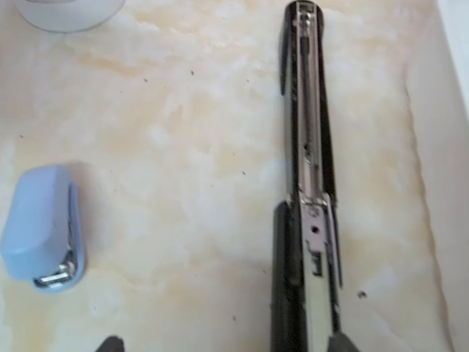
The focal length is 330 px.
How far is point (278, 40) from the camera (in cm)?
25.8
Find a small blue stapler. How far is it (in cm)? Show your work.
Position in the image: (41, 243)
Edge pixels: (32, 169), (47, 291)
Apparent size = sqrt((47 - 32)**2 + (291 - 169)**2) = 123 px
True size ~ 6.0 cm
Depth = focal length * true size / apparent size = 330 * 6.0 / 123 = 16.1 cm
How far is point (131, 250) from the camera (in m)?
0.187
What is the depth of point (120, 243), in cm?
18.9
